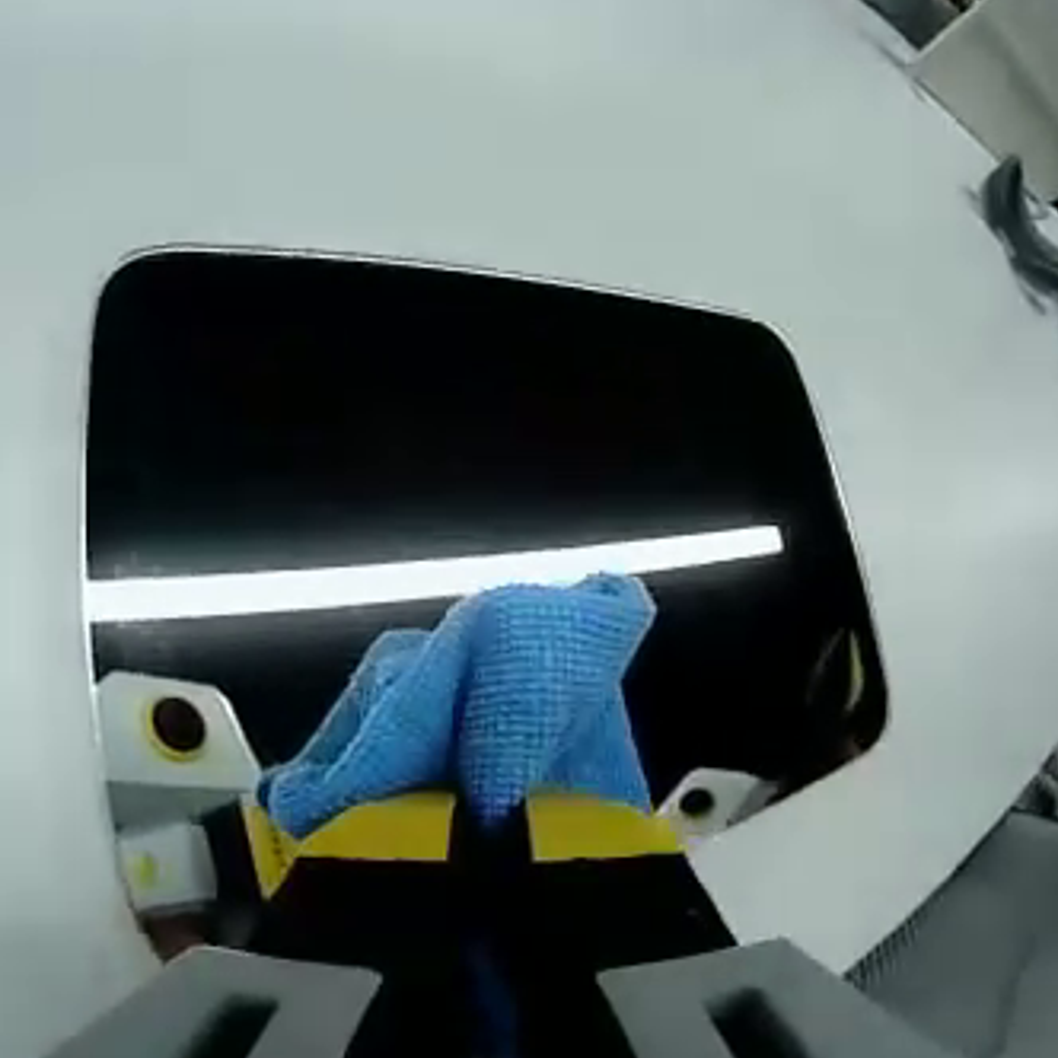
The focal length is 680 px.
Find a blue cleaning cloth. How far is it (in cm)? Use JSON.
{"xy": [495, 686], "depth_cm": 11.6}
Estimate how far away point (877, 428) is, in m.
0.26
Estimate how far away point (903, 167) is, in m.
0.46
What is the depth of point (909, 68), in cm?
68.4
